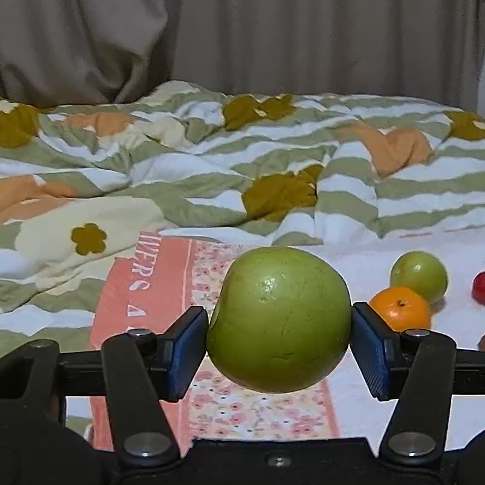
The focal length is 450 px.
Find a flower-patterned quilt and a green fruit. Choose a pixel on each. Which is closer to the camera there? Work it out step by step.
Flower-patterned quilt: at (24, 199), depth ≈ 82.0 cm
Green fruit: at (278, 335), depth ≈ 12.2 cm
Compare the depths: 12.2 < 82.0
Closer: green fruit
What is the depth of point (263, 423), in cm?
31.0
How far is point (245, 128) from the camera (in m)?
1.204
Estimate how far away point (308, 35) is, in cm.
144.5
